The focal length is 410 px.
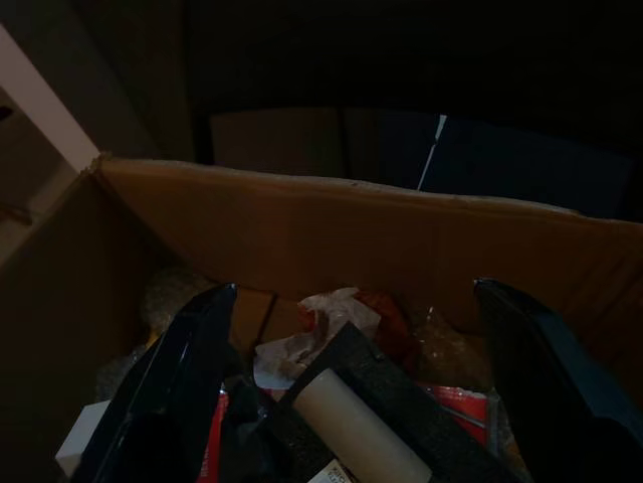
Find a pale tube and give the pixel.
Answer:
(347, 429)

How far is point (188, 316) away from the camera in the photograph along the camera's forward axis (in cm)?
8.7

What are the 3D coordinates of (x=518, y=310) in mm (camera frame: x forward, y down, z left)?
(85, 15, -41)

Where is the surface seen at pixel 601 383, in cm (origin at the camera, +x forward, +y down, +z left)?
(6.7, 2.4, -4.6)

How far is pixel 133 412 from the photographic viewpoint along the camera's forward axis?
0.065m

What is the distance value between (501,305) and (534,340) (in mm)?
15

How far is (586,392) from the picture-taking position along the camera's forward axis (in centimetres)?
6.6

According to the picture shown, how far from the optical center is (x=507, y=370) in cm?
8.9

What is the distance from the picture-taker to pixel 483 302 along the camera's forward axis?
102mm

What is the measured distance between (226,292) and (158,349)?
3.0 centimetres

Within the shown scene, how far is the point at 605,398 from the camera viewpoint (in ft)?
0.213

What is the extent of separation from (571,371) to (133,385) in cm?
7.6

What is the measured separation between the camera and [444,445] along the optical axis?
7.26 inches

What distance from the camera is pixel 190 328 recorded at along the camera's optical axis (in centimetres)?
8.3
